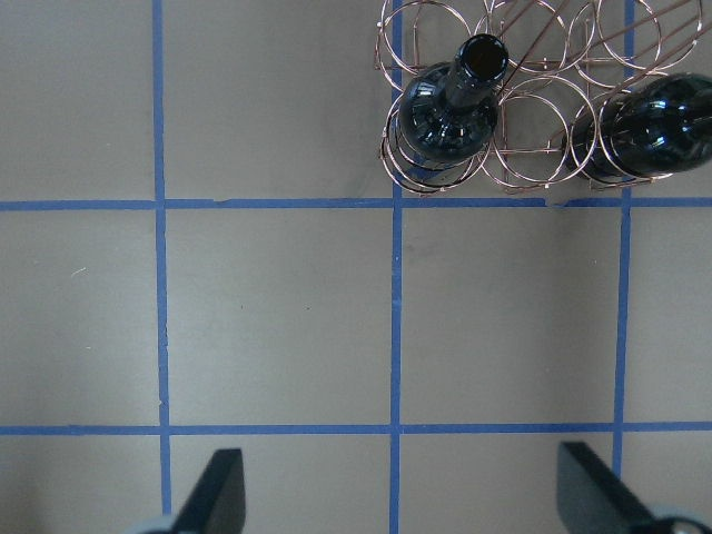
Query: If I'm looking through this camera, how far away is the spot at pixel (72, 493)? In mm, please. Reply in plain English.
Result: 550 mm.
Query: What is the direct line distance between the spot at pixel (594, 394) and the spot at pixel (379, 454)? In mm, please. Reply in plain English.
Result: ~238 mm
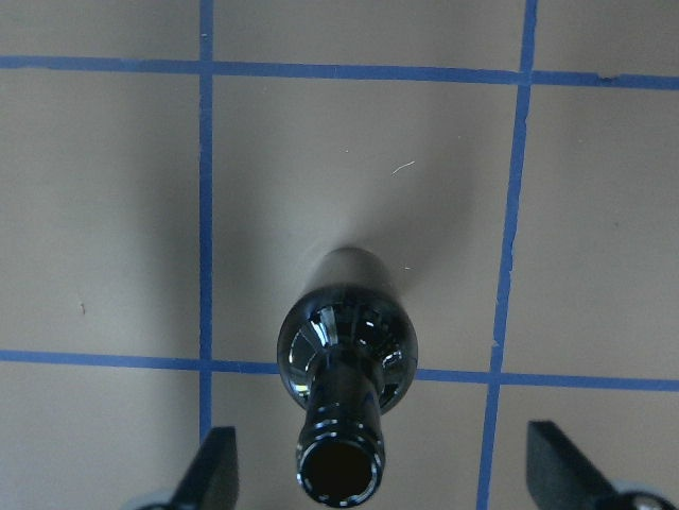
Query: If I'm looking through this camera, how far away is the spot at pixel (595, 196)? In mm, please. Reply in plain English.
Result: 380 mm.
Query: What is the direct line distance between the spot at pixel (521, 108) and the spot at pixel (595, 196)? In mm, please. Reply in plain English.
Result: ~89 mm
